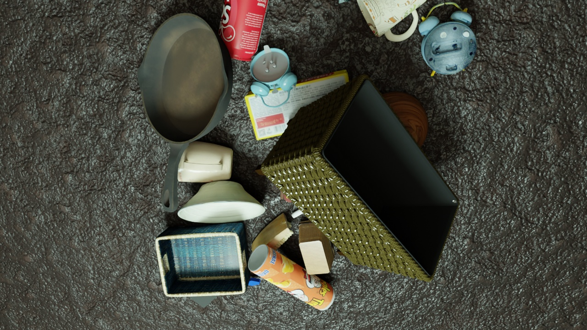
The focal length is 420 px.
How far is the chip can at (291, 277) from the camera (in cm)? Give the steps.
Opposite edges: (251, 253), (333, 301)
Actual size across the view ≈ 20.9 cm
Size in the image = sqrt((333 - 251)^2 + (301 - 253)^2) = 95 px
Distance = focal length * actual size / size in the image = 420 * 20.9 / 95 = 92.4 cm
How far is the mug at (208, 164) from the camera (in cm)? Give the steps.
Opposite edges: (179, 162), (232, 162)
Actual size across the view ≈ 10.6 cm
Size in the image = 232 - 179 = 53 px
Distance = focal length * actual size / size in the image = 420 * 10.6 / 53 = 84.0 cm
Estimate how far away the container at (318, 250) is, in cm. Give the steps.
Opposite edges: (308, 220), (324, 273)
Actual size across the view ≈ 12.1 cm
Size in the image = sqrt((324 - 308)^2 + (273 - 220)^2) = 55 px
Distance = focal length * actual size / size in the image = 420 * 12.1 / 55 = 92.4 cm
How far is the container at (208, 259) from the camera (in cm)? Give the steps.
Opposite edges: (156, 252), (249, 252)
Actual size across the view ≈ 20.6 cm
Size in the image = 249 - 156 = 93 px
Distance = focal length * actual size / size in the image = 420 * 20.6 / 93 = 93.0 cm
